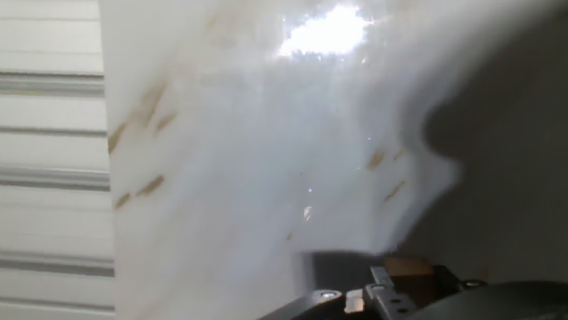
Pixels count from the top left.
Q1. What's the actual width across the light at <331, 34>, in meters?
A1. 0.016 m.

Q2. Find the real distance, not the image one, between the marble slab at <282, 79> and the light at <331, 34>.
A) 0.049 m
B) 0.018 m
C) 0.029 m
A2. C) 0.029 m

Q3. What is the longest measurement of the light at <331, 34>?
A) 0.022 m
B) 0.036 m
C) 0.096 m
D) 0.059 m
A3. B) 0.036 m

